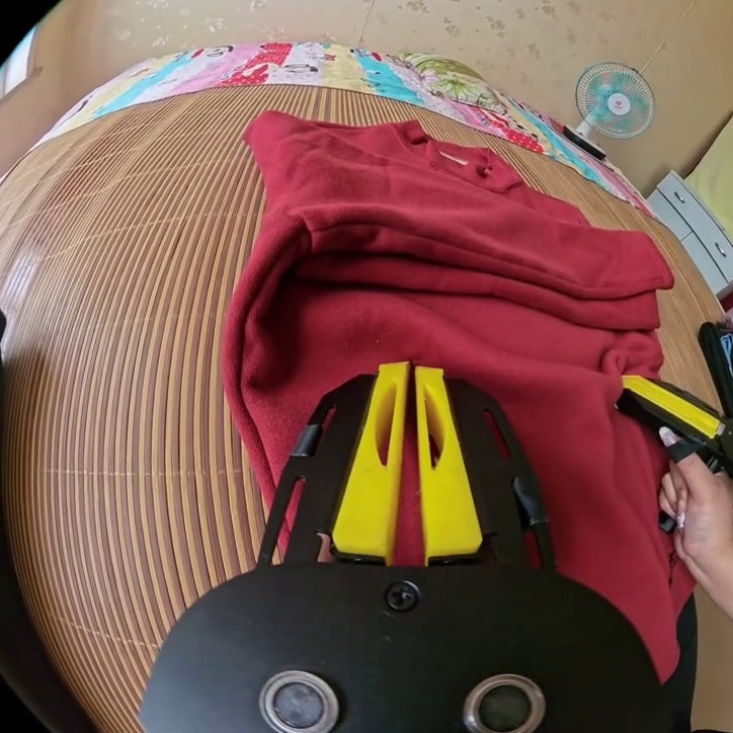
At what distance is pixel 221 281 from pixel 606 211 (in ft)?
2.725

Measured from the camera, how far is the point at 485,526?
60 mm

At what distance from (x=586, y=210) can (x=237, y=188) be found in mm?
649

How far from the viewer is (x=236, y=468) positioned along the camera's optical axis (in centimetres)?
14.3

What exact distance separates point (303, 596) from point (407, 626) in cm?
2.1

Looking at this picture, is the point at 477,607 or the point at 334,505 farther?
the point at 334,505

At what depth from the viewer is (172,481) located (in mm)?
132

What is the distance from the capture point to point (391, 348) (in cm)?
17.2

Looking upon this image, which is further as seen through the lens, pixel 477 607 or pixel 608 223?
pixel 608 223

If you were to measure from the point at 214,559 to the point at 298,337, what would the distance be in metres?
0.131

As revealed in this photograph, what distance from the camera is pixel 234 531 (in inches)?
5.05

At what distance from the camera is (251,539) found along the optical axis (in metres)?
0.128

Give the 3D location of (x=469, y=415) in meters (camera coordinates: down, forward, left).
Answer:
(0.017, 0.094, -0.036)

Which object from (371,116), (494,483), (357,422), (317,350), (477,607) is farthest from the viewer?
(371,116)

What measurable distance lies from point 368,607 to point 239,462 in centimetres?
12.2

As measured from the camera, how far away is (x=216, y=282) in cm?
18.9

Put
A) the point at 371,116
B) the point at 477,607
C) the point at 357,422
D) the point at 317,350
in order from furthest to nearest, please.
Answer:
the point at 371,116 → the point at 317,350 → the point at 357,422 → the point at 477,607

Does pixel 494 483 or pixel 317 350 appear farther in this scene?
pixel 317 350

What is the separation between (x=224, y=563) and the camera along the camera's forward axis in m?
0.120

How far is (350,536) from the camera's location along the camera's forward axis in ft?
0.208

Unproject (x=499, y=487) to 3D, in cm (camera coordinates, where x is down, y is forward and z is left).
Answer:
(3.4, 6.9, -3.6)

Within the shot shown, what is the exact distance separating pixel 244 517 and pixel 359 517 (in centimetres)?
9.8

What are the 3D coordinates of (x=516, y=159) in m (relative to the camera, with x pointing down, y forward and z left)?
(-0.457, 0.467, -0.305)
